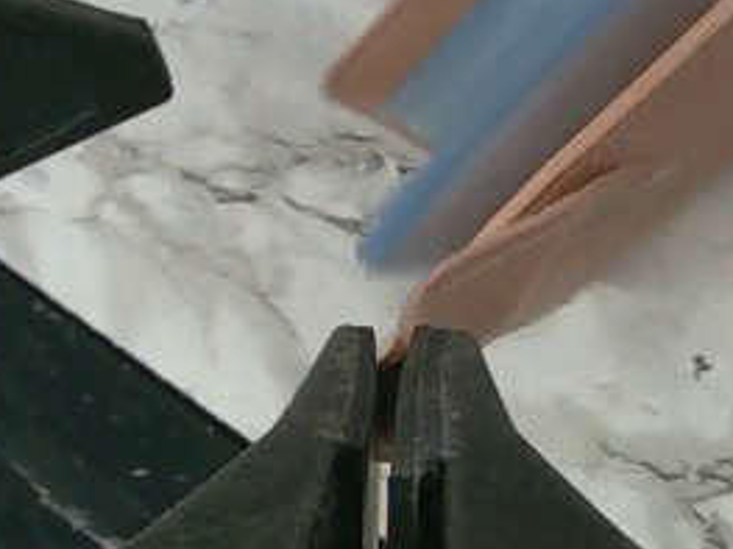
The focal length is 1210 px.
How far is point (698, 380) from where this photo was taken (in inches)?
10.58

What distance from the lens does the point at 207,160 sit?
0.355 meters

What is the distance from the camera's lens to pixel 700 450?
0.893 ft

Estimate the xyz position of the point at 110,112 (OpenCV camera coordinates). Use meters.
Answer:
(-0.039, -0.025, 0.189)

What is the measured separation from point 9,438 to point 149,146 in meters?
0.134

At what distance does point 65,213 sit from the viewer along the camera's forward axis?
15.80 inches

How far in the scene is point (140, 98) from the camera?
18.9 cm

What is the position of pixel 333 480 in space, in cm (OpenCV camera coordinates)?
(-0.2, 1.6, 9.5)

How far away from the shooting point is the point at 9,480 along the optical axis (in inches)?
17.47

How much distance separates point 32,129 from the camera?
18.8 cm

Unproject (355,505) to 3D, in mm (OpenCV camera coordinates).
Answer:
(-1, 18, 95)

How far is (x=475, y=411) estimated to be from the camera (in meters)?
0.112

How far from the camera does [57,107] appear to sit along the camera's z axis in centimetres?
18.7
